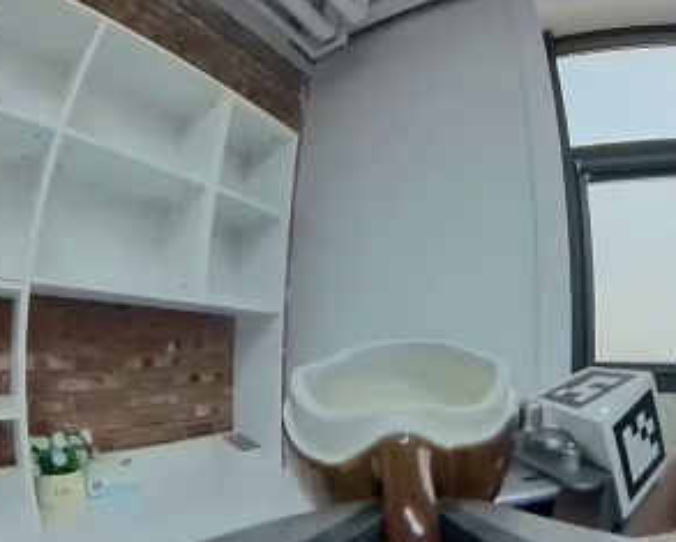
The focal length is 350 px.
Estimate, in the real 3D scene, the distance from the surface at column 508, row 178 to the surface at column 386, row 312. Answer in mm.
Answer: approximately 641 millimeters
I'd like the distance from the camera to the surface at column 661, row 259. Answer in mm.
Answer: approximately 975 millimeters
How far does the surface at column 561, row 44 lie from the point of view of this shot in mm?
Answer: approximately 1394 millimeters
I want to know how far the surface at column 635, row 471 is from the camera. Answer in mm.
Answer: approximately 129 millimeters
